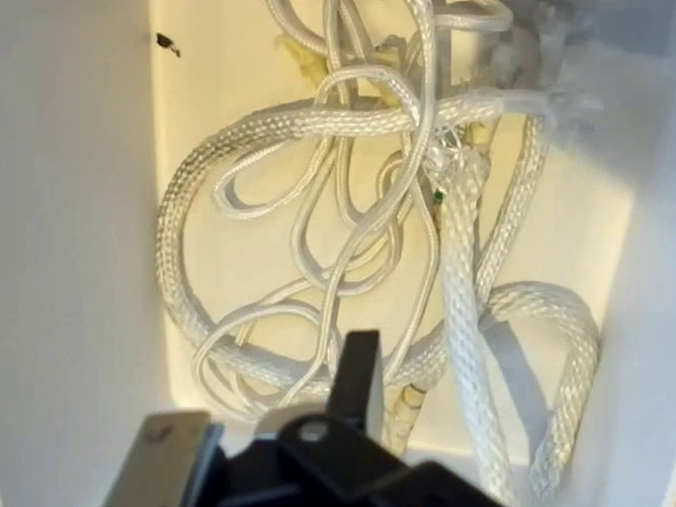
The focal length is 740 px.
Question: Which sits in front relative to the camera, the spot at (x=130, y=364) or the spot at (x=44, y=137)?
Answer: The spot at (x=44, y=137)

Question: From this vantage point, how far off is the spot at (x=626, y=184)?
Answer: 381 mm

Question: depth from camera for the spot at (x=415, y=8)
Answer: 373 mm

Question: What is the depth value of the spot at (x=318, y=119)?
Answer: 411 mm

